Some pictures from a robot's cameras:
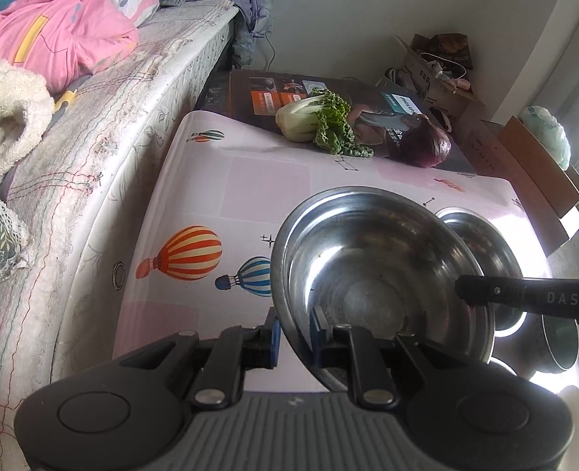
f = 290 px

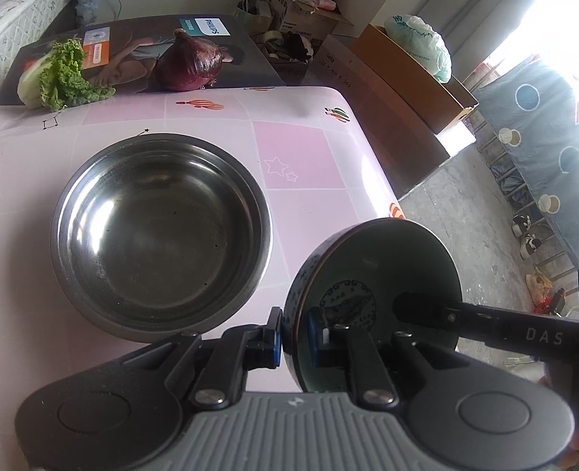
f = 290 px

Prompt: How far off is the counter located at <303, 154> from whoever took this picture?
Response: about 0.330 m

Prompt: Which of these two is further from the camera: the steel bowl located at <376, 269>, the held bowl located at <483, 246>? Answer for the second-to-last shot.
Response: the held bowl

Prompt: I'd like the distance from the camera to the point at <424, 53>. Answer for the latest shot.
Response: about 0.664 m

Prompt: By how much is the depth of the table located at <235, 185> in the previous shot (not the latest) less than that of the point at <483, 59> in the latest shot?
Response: 0.491 m

